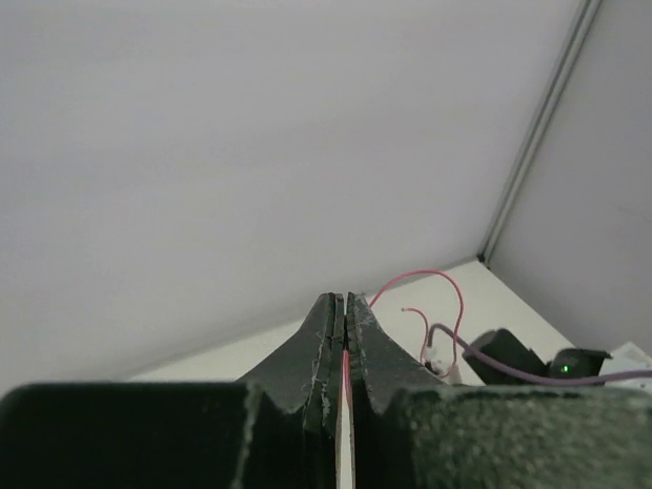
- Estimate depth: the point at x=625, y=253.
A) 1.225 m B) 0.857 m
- B) 0.857 m
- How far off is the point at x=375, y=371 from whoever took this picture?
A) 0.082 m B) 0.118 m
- A) 0.082 m
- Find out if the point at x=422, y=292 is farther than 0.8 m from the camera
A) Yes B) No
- A) Yes
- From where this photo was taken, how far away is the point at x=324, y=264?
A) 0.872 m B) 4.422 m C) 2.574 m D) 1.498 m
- A) 0.872 m
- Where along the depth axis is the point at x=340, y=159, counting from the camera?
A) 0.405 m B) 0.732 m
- B) 0.732 m
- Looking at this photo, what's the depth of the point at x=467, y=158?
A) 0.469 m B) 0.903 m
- B) 0.903 m
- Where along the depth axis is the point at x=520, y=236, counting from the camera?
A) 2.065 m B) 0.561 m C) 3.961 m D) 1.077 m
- D) 1.077 m
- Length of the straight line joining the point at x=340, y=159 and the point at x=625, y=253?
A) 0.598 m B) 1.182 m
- A) 0.598 m
